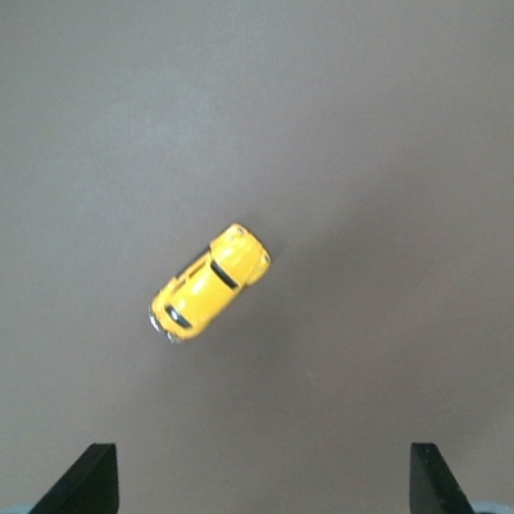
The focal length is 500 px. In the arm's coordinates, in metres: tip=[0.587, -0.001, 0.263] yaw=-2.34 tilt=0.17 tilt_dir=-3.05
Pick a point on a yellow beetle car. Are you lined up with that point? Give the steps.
Yellow beetle car: pixel (233, 262)
Spot straight below the gripper: (245, 282)
Offset right in the picture ≈ -0.008 m
Offset up in the picture ≈ 0.019 m
Picture right, in the arm's axes = (cos(yaw), sin(yaw)) = (cos(-2.34), sin(-2.34)) = (-0.696, -0.718)
Picture up, in the arm's axes = (-sin(yaw), cos(yaw)) = (0.718, -0.696)
Move = offset right × picture right + offset up × picture up = -0.008 × (-0.696, -0.718) + 0.019 × (0.718, -0.696) = (0.019, -0.007) m
Target = tip + move = (0.587, -0.001) + (0.019, -0.007) = (0.606, -0.008) m
Length of the move = √(0.019² + (-0.007)²) = 0.02025 m
Lined up (within 0.02 m)? 0.02025 ≥ 0.02, so no
